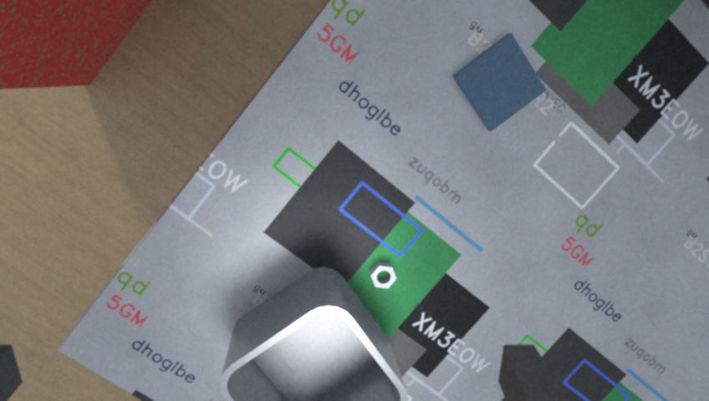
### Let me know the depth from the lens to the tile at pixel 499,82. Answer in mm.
413 mm

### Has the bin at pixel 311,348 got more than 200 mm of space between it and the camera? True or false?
True

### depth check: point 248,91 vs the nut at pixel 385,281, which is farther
Point 248,91

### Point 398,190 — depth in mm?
432 mm

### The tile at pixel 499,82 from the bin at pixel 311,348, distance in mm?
278 mm

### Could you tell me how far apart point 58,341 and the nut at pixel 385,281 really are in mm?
1206 mm

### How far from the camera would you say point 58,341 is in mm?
1312 mm

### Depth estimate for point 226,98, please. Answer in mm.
1218 mm

